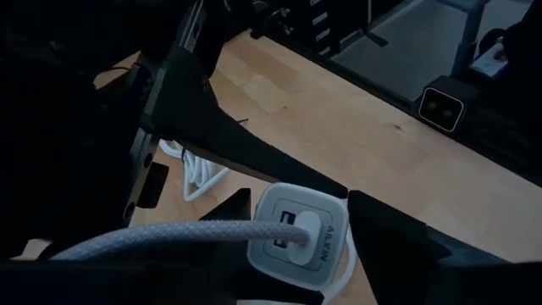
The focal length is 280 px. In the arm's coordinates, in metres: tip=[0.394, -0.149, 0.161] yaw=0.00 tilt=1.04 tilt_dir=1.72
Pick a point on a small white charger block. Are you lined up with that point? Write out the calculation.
Small white charger block: at (306, 199)
Going straight down, the gripper lands at: (330, 290)
Offset right in the image ≈ 0.006 m (measured parallel to the ground, though from here the point appears left of the landing spot)
Offset up in the image ≈ -0.010 m (measured parallel to the ground, though from here the point appears above the landing spot)
Image right, in the arm's axes = (cos(yaw), sin(yaw)) = (cos(0.00), sin(0.00)) = (1.000, 0.000)
Image up, in the arm's axes = (-sin(yaw), cos(yaw)) = (0.000, 1.000)
Move = offset right * image right + offset up * image up = 0.006 * (1.000, 0.000) + (-0.010) * (0.000, 1.000) = (0.006, -0.010) m
Goal = tip + move = (0.394, -0.149) + (0.006, -0.010) = (0.400, -0.159) m
Distance to move = sqrt(0.006^2 + (-0.010)^2) = 0.012 m
Lined up (within 0.02 m)? 0.012 < 0.02, so yes
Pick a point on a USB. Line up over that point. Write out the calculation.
USB: at (178, 235)
Going straight down, the gripper lands at: (330, 290)
Offset right in the image ≈ -0.021 m
Offset up in the image ≈ -0.030 m (measured parallel to the ground, though from here the point appears above the landing spot)
Image right, in the arm's axes = (cos(yaw), sin(yaw)) = (cos(0.00), sin(0.00)) = (1.000, 0.000)
Image up, in the arm's axes = (-sin(yaw), cos(yaw)) = (0.000, 1.000)
Move = offset right * image right + offset up * image up = -0.021 * (1.000, 0.000) + (-0.030) * (0.000, 1.000) = (-0.021, -0.030) m
Goal = tip + move = (0.394, -0.149) + (-0.021, -0.030) = (0.373, -0.179) m
Distance to move = sqrt((-0.021)^2 + (-0.030)^2) = 0.037 m
Already lined up (within 0.02 m)? 0.037 >= 0.02, so no
